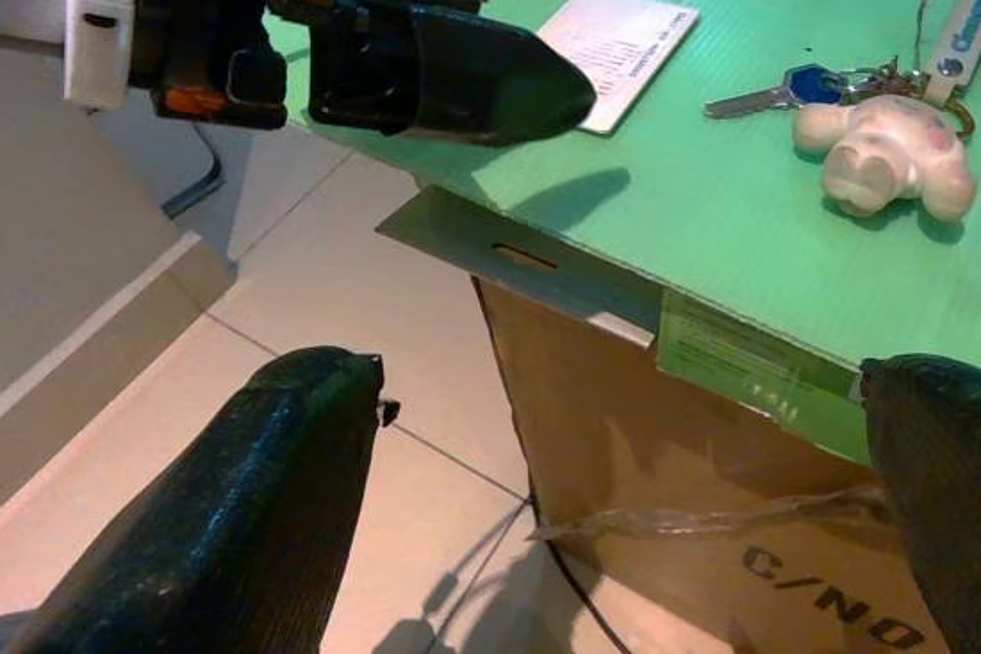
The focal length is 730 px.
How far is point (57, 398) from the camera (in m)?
0.852
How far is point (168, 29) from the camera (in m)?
0.141
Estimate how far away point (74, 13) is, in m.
0.131
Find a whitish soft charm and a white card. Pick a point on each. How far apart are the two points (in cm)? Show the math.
Whitish soft charm: at (889, 143), depth ≈ 19.1 cm
White card: at (619, 36), depth ≈ 25.6 cm
Difference across the image ≈ 8.5 cm
Depth difference = 25.6 − 19.1 = 6.5 cm
Distance = √(difference across the image² + depth difference²) = √(8.5² + 6.5²) = 10.7 cm
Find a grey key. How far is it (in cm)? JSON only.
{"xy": [810, 84], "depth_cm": 23.2}
